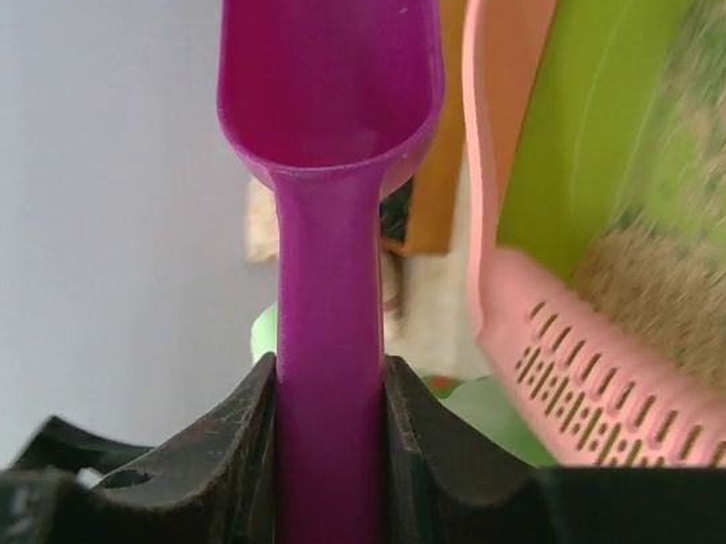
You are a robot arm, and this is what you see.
Question: What distance separates pixel (189, 24) from the camera?
Answer: Approximately 80.0 cm.

Question: What's the depth to pixel (591, 449)?
Answer: Approximately 27.6 cm.

Question: What distance separates pixel (591, 449) from pixel (392, 181)?
Answer: Approximately 20.2 cm.

Question: Out of pixel (392, 181) and pixel (522, 243), which is closer in?
Answer: Pixel (392, 181).

Question: Am I right that pixel (367, 329) is closer to the camera than pixel (334, 71), or not? Answer yes or no.
Answer: Yes.

Question: Could you estimate how far pixel (88, 317) is from the camera?
Answer: Approximately 80.4 cm.

